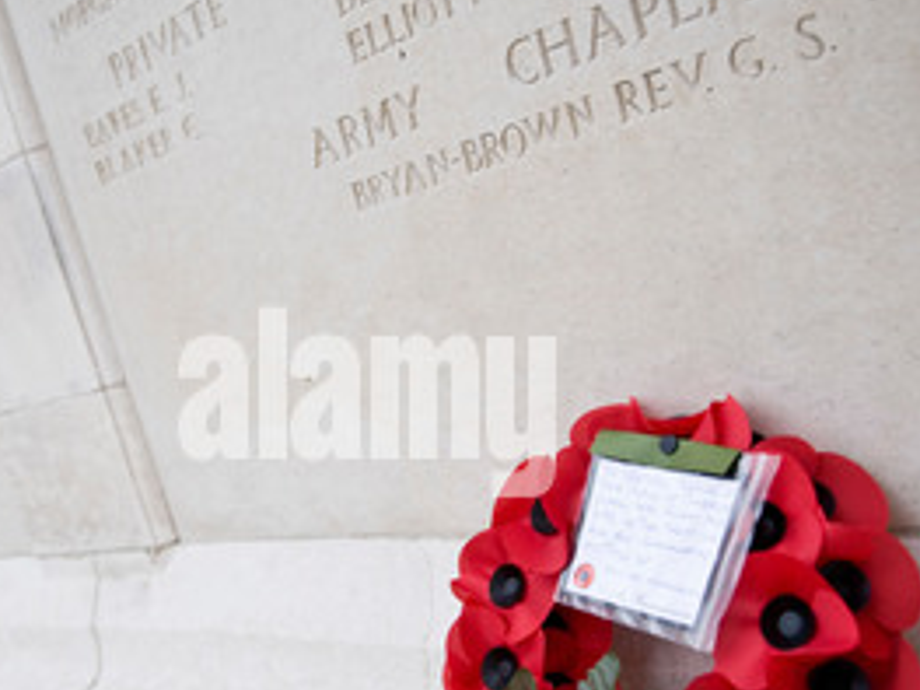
Q1. The green card — how long is it? (in inches) Return JSON.
A1. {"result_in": 4.6}

